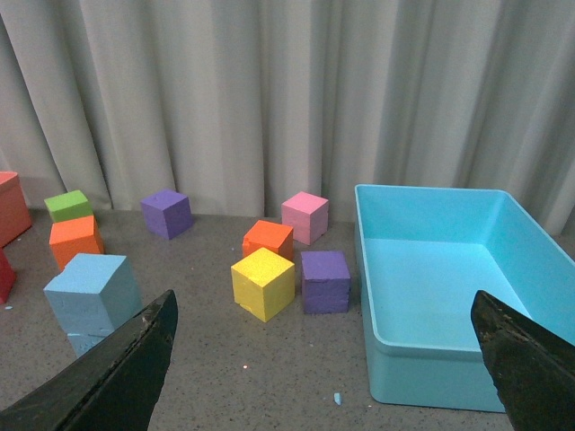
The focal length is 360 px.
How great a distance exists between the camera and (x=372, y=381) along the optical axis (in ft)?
1.197

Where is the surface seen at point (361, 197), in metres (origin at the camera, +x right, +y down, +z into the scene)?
(0.125, -0.037, 0.606)

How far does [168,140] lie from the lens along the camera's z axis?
0.663 m

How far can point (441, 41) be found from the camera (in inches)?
22.40

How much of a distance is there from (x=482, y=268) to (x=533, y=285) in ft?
0.303

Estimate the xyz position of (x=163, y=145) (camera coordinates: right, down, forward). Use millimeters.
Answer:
(-227, -136, 654)

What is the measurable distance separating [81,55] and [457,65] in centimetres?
61.9

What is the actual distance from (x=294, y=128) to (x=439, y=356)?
427 millimetres

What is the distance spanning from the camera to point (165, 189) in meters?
0.689

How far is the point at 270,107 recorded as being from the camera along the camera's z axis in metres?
0.631

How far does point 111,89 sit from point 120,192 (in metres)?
0.214

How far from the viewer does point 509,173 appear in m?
0.634

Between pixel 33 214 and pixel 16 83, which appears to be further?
pixel 33 214

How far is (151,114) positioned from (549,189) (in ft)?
2.409

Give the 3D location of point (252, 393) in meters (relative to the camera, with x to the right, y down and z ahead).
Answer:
(-0.037, 0.185, 0.379)

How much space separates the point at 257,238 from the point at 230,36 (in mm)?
313

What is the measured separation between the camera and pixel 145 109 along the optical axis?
1.991ft

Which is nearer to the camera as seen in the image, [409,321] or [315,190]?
[409,321]

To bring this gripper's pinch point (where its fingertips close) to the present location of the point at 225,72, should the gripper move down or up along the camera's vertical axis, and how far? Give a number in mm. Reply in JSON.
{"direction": "up", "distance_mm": 258}

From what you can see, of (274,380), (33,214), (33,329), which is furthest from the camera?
(33,214)

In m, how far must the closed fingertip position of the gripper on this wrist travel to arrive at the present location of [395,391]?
0.310

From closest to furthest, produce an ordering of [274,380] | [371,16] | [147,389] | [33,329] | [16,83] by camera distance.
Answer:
[147,389]
[274,380]
[33,329]
[371,16]
[16,83]

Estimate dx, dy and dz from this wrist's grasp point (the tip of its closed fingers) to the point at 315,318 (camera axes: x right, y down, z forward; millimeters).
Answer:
(29, 107, 369)

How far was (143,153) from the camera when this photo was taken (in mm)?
647

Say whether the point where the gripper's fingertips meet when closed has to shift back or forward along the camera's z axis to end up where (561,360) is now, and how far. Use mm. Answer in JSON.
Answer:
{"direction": "back", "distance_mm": 29}

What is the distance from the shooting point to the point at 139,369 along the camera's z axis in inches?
3.08

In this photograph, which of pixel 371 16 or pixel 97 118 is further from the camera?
pixel 97 118
